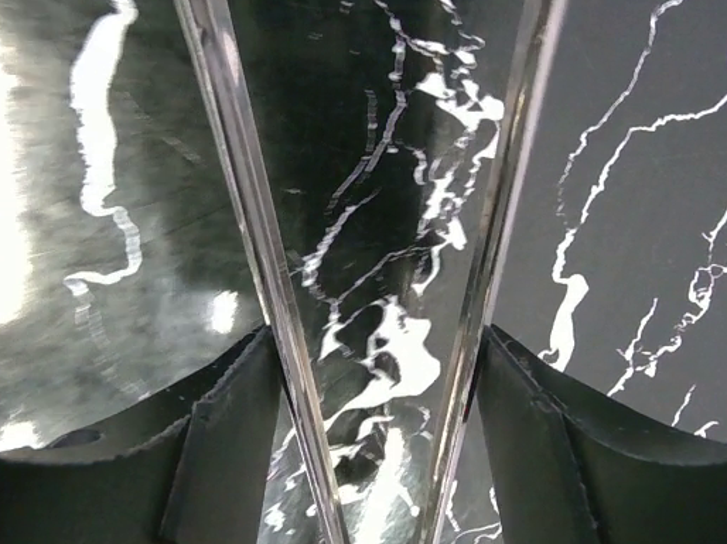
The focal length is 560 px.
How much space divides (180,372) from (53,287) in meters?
0.042

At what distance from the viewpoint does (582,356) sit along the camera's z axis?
0.190 metres

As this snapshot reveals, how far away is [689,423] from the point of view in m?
0.215

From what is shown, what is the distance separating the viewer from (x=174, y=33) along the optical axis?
0.412 feet

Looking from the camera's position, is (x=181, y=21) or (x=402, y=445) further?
(x=402, y=445)

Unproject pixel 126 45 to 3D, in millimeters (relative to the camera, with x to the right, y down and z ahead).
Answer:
(-54, -51, 125)

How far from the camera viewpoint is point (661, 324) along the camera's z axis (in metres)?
0.189

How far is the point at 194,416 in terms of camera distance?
0.086 meters

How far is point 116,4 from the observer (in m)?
0.121

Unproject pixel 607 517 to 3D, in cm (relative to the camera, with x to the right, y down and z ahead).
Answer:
(2.8, 2.8, 6.2)

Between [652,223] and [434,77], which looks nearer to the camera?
[434,77]

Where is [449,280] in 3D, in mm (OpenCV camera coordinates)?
(26, 3, 167)

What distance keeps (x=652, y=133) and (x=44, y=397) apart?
0.193 m

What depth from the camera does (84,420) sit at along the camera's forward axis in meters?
0.171

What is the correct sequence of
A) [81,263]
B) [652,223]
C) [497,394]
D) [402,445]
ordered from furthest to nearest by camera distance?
1. [402,445]
2. [652,223]
3. [81,263]
4. [497,394]

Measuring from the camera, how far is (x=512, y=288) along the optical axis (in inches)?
6.78

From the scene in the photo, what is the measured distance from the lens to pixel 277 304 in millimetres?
162

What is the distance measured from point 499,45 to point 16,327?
0.149 metres

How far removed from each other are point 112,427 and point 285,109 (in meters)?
0.085

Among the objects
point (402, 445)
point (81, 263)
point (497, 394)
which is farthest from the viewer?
point (402, 445)

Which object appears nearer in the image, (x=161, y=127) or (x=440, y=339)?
(x=161, y=127)

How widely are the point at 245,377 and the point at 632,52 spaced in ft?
0.419

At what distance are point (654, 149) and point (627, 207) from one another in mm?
18
